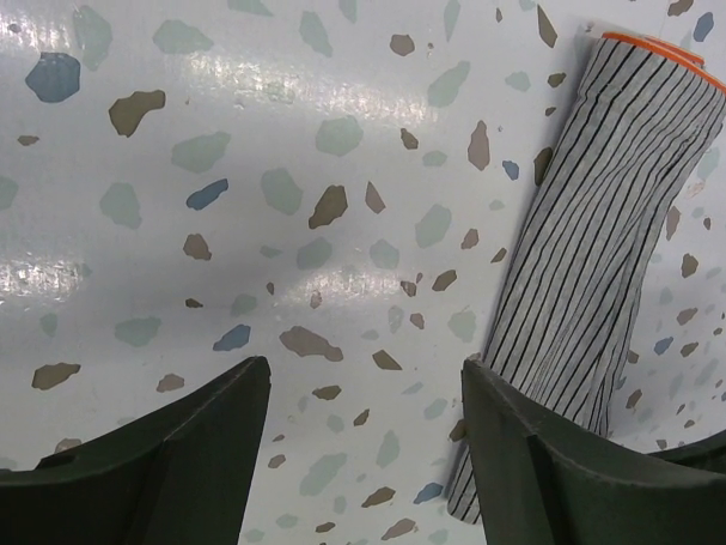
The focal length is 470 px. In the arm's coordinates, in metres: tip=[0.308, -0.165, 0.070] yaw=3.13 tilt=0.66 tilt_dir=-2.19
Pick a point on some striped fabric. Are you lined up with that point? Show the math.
Striped fabric: pixel (647, 114)
Where the gripper would land if lowered vertically: (314, 310)
Offset right in the picture ~ 0.173 m
Offset up in the picture ~ 0.084 m
Picture right, in the arm's axes = (cos(yaw), sin(yaw)) = (cos(3.13), sin(3.13)) = (-1.000, 0.012)
Picture up, in the arm's axes = (-sin(yaw), cos(yaw)) = (-0.012, -1.000)
Move = offset right * picture right + offset up * picture up = 0.173 * (-1.000, 0.012) + 0.084 * (-0.012, -1.000) = (-0.174, -0.082) m
Goal = tip + move = (0.308, -0.165) + (-0.174, -0.082) = (0.134, -0.247) m
Length of the move = sqrt((-0.174)**2 + (-0.082)**2) = 0.192 m
Lined up (within 0.02 m)? 0.192 >= 0.02, so no
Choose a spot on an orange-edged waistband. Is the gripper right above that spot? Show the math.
Orange-edged waistband: pixel (654, 47)
Where the gripper would land if lowered vertically: (314, 310)
Offset right in the picture ~ 0.160 m
Offset up in the picture ~ 0.112 m
Picture right, in the arm's axes = (cos(yaw), sin(yaw)) = (cos(3.13), sin(3.13)) = (-1.000, 0.012)
Picture up, in the arm's axes = (-sin(yaw), cos(yaw)) = (-0.012, -1.000)
Move = offset right * picture right + offset up * picture up = 0.160 * (-1.000, 0.012) + 0.112 * (-0.012, -1.000) = (-0.161, -0.110) m
Goal = tip + move = (0.308, -0.165) + (-0.161, -0.110) = (0.147, -0.275) m
Length of the move = sqrt((-0.161)**2 + (-0.110)**2) = 0.195 m
Lined up (within 0.02 m)? 0.195 >= 0.02, so no
